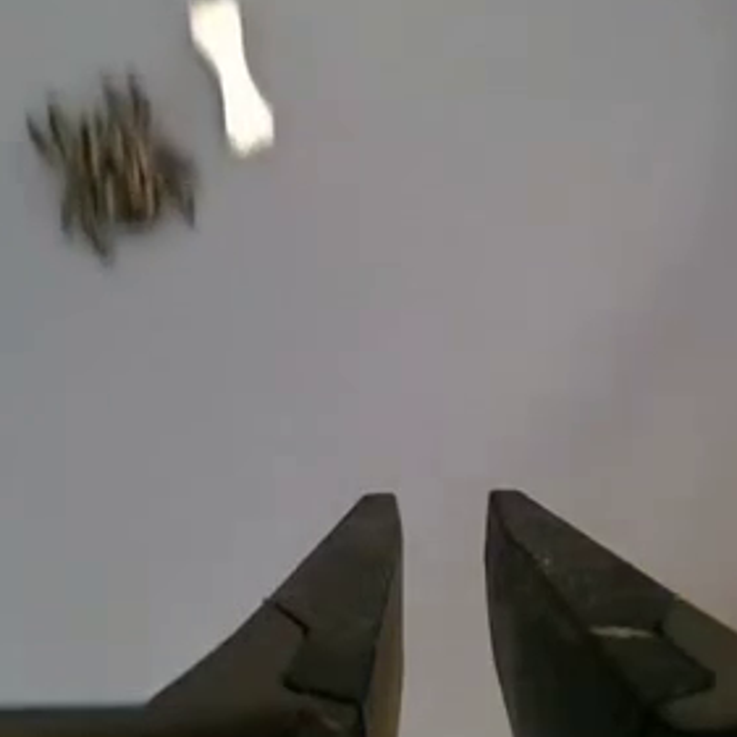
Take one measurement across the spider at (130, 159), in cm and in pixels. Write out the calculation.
Actual span ≈ 2.2 cm
Endpoints: (61, 185), (169, 146)
Span in pixels = √((169 - 61)² + (185 - 146)²) = 115 px
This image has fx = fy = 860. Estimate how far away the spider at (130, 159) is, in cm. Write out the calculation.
Distance = focal length × actual span / span in pixels = 860 × 2.2 / 115 = 16.5 cm
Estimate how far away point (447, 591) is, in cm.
20.2
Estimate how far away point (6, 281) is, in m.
0.16
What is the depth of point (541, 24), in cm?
18.1
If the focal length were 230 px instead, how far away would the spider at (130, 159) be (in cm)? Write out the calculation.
Distance = focal length × actual span / span in pixels = 230 × 2.2 / 115 = 4.4 cm
